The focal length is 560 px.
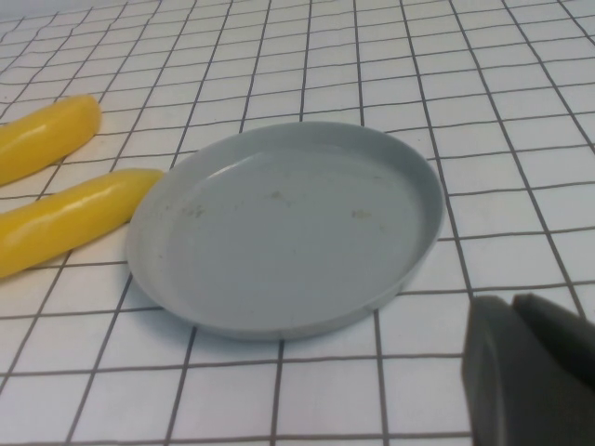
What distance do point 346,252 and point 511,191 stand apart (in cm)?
11.4

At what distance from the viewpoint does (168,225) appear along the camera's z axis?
14.65 inches

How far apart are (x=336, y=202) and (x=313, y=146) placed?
0.212 feet

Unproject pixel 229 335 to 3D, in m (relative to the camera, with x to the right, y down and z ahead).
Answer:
(-0.034, 0.052, 0.290)

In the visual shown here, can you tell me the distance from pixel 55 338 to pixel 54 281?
1.95 inches

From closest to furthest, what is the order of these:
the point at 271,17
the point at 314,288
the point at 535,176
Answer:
the point at 314,288
the point at 535,176
the point at 271,17

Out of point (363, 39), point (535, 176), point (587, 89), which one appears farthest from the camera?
point (363, 39)

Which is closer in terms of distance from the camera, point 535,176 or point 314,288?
point 314,288

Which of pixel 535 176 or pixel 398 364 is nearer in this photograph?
pixel 398 364

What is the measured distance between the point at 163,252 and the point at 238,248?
4.8 centimetres

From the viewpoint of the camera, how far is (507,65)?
1.576ft

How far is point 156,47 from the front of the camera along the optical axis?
0.643 meters

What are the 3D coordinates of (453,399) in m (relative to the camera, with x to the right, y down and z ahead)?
(0.070, 0.073, 0.253)

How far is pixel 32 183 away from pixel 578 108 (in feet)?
1.372

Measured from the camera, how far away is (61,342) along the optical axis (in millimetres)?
317

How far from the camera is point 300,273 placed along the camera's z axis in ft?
1.064

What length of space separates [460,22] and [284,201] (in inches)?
12.29

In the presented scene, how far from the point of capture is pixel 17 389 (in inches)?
11.66

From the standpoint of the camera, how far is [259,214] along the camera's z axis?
371 mm

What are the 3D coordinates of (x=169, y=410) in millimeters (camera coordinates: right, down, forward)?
(-60, 84, 272)

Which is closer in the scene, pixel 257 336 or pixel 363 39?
pixel 257 336

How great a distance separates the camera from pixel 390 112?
0.451 m

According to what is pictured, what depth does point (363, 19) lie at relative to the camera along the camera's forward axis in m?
0.610
